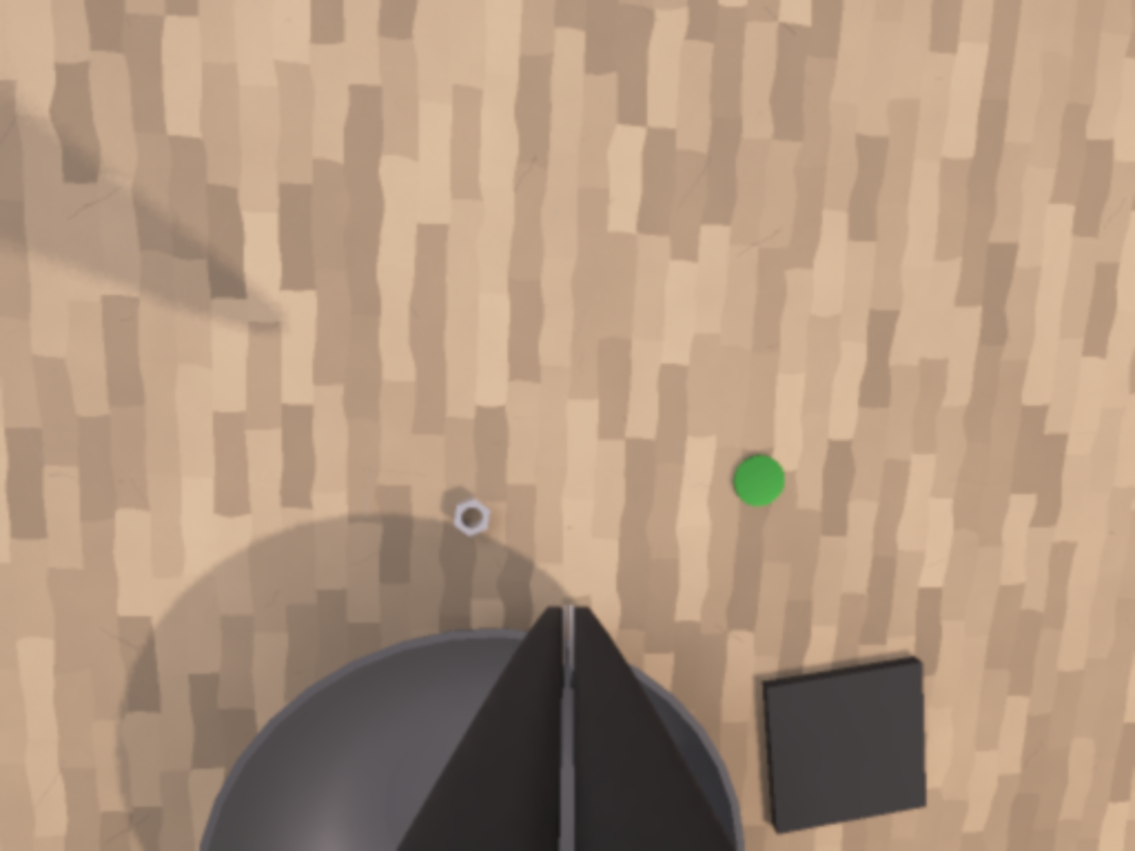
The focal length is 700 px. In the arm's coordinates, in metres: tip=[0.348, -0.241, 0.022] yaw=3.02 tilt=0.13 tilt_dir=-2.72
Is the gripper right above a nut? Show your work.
Nut: pixel (473, 526)
Going straight down, the gripper lands at: (537, 503)
Gap right in the picture ≈ -0.026 m
Gap up in the picture ≈ -0.007 m
Picture right, in the arm's axes = (cos(yaw), sin(yaw)) = (cos(3.02), sin(3.02)) = (-0.993, 0.121)
Picture up, in the arm's axes = (-sin(yaw), cos(yaw)) = (-0.121, -0.993)
Move = gap right × picture right + gap up × picture up = -0.026 × (-0.993, 0.121) + (-0.007) × (-0.121, -0.993) = (0.027, 0.004) m
Target = tip + move = (0.348, -0.241) + (0.027, 0.004) = (0.375, -0.237) m
Distance to move = √(0.027² + 0.004²) = 0.027 m
Lined up (within 0.02 m)? 0.027 ≥ 0.02, so no
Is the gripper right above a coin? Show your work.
Coin: pixel (759, 479)
Going straight down, the gripper lands at: (537, 503)
Gap right in the picture ≈ 0.090 m
Gap up in the picture ≈ 0.008 m
Picture right, in the arm's axes = (cos(yaw), sin(yaw)) = (cos(3.02), sin(3.02)) = (-0.993, 0.121)
Picture up, in the arm's axes = (-sin(yaw), cos(yaw)) = (-0.121, -0.993)
Move = gap right × picture right + gap up × picture up = 0.090 × (-0.993, 0.121) + 0.008 × (-0.121, -0.993) = (-0.090, 0.003) m
Target = tip + move = (0.348, -0.241) + (-0.090, 0.003) = (0.258, -0.238) m
Distance to move = √((-0.090)² + 0.003²) = 0.090 m
Lined up (within 0.02 m)? 0.090 ≥ 0.02, so no
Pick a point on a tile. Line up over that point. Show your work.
Tile: pixel (845, 743)
Going straight down, the gripper lands at: (537, 503)
Gap right in the picture ≈ 0.133 m
Gap up in the picture ≈ -0.109 m
Picture right, in the arm's axes = (cos(yaw), sin(yaw)) = (cos(3.02), sin(3.02)) = (-0.993, 0.121)
Picture up, in the arm's axes = (-sin(yaw), cos(yaw)) = (-0.121, -0.993)
Move = gap right × picture right + gap up × picture up = 0.133 × (-0.993, 0.121) + (-0.109) × (-0.121, -0.993) = (-0.119, 0.124) m
Target = tip + move = (0.348, -0.241) + (-0.119, 0.124) = (0.229, -0.117) m
Distance to move = √((-0.119)² + 0.124²) = 0.172 m
Lined up before the move (within 0.02 m)? 0.172 ≥ 0.02, so no
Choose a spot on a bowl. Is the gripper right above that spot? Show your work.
Bowl: pixel (397, 747)
Going straight down, the gripper lands at: (537, 503)
Gap right in the picture ≈ -0.057 m
Gap up in the picture ≈ -0.100 m
Picture right, in the arm's axes = (cos(yaw), sin(yaw)) = (cos(3.02), sin(3.02)) = (-0.993, 0.121)
Picture up, in the arm's axes = (-sin(yaw), cos(yaw)) = (-0.121, -0.993)
Move = gap right × picture right + gap up × picture up = -0.057 × (-0.993, 0.121) + (-0.100) × (-0.121, -0.993) = (0.069, 0.092) m
Target = tip + move = (0.348, -0.241) + (0.069, 0.092) = (0.417, -0.149) m
Distance to move = √(0.069² + 0.092²) = 0.115 m
Lined up (within 0.02 m)? 0.115 ≥ 0.02, so no
